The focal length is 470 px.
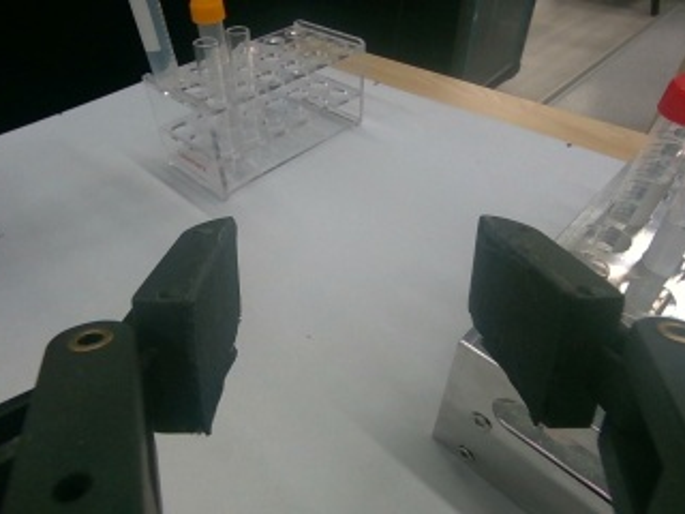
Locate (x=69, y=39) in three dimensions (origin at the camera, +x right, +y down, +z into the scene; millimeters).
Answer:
(-386, -307, 636)

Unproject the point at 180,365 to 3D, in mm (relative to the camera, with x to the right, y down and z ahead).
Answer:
(-26, 17, 74)

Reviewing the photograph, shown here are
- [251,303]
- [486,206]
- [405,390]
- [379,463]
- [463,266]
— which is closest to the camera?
[379,463]

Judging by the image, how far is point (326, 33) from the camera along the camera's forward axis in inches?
15.28

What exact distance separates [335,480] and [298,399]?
42 mm

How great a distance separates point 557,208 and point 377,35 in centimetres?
124.8

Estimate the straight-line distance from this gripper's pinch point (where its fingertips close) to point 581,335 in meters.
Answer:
0.050

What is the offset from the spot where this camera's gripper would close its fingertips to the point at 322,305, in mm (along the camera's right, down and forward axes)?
(-16, 21, 157)

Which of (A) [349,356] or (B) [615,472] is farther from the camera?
(A) [349,356]

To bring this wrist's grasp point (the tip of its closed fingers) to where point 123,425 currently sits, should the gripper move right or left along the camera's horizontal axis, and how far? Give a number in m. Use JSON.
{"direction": "left", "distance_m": 0.030}

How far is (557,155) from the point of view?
382mm

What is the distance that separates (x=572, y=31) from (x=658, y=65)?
525mm

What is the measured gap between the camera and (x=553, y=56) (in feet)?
7.585

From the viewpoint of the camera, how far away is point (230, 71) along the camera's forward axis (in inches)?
12.86

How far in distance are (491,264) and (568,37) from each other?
291.4cm

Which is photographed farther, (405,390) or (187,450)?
(405,390)

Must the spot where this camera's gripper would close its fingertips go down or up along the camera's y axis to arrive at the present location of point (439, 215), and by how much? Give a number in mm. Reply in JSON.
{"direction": "up", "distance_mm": 36}

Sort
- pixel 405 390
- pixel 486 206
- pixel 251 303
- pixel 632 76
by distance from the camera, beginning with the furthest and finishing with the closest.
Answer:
pixel 632 76, pixel 486 206, pixel 251 303, pixel 405 390

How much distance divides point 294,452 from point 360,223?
16.3 centimetres

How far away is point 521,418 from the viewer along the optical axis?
0.540ft

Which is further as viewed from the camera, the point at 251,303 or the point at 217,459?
the point at 251,303

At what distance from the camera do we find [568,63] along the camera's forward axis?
2.256 m

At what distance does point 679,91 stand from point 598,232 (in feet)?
0.198

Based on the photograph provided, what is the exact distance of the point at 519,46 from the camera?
1871 mm

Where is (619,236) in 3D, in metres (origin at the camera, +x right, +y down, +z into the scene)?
(0.116, -0.009, 0.200)

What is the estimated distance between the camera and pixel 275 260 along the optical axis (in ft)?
0.970

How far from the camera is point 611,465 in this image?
0.238 ft
